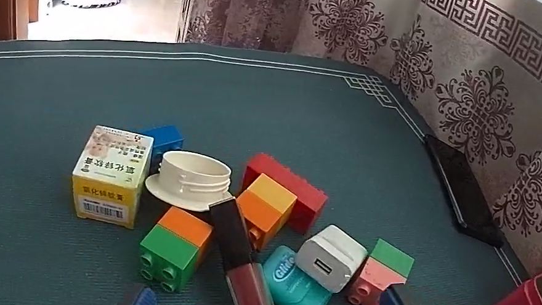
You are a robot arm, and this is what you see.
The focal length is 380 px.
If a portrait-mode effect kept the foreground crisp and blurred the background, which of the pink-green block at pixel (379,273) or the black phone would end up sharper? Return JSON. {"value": "the pink-green block"}
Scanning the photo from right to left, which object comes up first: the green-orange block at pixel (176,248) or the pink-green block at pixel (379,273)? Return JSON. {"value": "the pink-green block"}
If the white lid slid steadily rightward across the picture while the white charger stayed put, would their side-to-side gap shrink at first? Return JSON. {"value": "yes"}
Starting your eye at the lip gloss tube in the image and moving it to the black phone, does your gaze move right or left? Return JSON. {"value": "right"}
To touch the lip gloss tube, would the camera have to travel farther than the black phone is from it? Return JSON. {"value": "no"}
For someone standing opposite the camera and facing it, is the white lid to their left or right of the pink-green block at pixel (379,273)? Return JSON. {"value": "right"}
